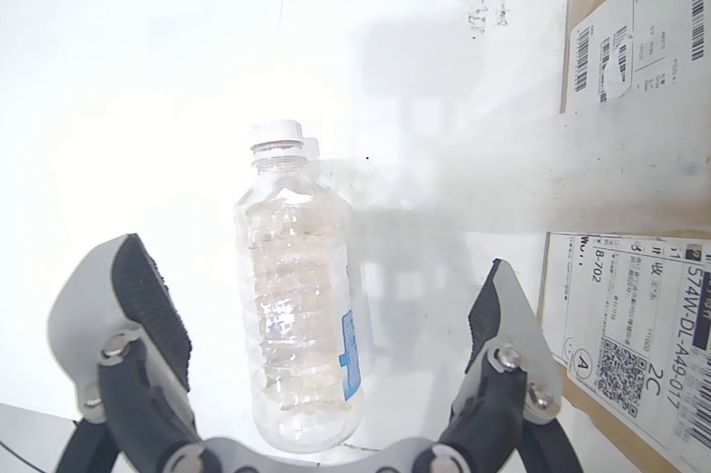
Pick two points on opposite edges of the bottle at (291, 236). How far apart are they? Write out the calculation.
Real size: about 17.7 cm
Edge pixels: (281, 120), (311, 452)
Size in pixels = sqrt((311 - 281)^2 + (452 - 120)^2) = 333 px
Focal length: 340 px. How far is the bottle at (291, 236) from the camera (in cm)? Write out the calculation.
Distance from the camera = focal length * real size / size in pixels = 340 * 17.7 / 333 = 18.1 cm
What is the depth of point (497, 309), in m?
0.102
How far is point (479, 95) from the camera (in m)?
0.206
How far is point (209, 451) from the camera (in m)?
0.060
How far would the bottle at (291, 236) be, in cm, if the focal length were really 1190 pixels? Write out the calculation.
Distance from the camera = focal length * real size / size in pixels = 1190 * 17.7 / 333 = 63.3 cm
